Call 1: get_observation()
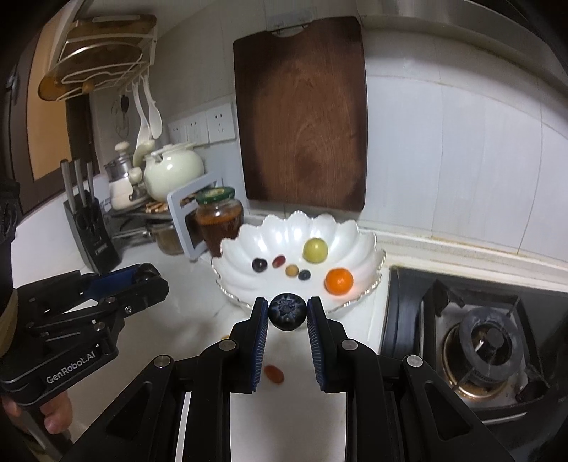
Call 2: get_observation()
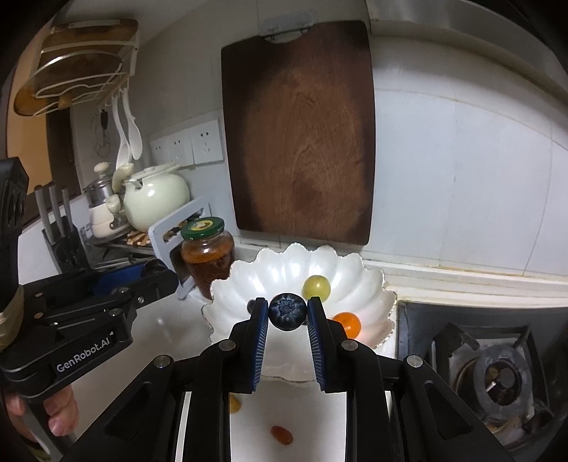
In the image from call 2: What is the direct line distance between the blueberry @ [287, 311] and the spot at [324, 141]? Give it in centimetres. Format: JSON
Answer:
{"estimate_cm": 28.4}
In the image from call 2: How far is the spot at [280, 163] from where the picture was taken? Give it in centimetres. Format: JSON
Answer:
{"estimate_cm": 35.5}
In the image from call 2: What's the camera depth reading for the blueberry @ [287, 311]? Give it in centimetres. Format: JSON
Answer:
{"estimate_cm": 11.3}
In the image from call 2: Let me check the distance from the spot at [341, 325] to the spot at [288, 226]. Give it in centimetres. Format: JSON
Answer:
{"estimate_cm": 32.1}
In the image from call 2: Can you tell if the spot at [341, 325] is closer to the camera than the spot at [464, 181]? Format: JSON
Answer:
{"estimate": true}
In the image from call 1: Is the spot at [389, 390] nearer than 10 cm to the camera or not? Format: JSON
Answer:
{"estimate": true}
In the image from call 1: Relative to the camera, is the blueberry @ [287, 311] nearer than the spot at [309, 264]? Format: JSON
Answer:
{"estimate": true}
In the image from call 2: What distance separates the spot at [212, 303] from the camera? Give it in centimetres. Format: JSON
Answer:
{"estimate_cm": 31.1}
